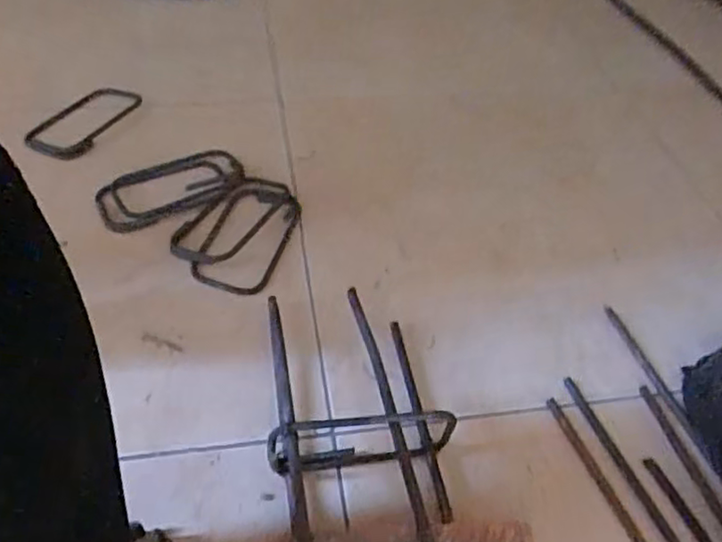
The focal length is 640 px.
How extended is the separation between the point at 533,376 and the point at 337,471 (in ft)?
0.681

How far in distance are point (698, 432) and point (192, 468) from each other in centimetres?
43.0

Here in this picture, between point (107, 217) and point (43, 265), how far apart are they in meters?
0.427

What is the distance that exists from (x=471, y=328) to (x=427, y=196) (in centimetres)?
16.5

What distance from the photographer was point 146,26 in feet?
3.472

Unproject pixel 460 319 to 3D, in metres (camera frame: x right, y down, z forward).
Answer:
(0.099, 0.049, 0.635)

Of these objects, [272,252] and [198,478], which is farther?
[272,252]

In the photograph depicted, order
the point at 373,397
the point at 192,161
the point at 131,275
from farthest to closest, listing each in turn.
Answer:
the point at 192,161
the point at 131,275
the point at 373,397

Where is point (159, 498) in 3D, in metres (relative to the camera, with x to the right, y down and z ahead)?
(-0.156, 0.176, 0.492)

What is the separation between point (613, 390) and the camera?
1.931 ft

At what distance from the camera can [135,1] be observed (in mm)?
1036

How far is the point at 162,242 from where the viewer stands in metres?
0.655

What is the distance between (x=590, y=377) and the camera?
1.962 ft

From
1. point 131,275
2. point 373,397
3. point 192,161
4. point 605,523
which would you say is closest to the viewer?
point 605,523

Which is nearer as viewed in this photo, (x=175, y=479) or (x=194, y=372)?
(x=175, y=479)

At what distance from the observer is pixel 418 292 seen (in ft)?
2.130

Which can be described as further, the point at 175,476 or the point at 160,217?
the point at 160,217

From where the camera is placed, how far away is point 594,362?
1.986ft

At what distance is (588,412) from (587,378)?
33 mm

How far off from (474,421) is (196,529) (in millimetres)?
247

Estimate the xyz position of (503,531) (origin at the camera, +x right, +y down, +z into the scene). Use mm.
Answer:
(96, 176, 430)

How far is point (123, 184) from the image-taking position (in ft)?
2.357

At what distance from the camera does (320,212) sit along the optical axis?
0.699 m
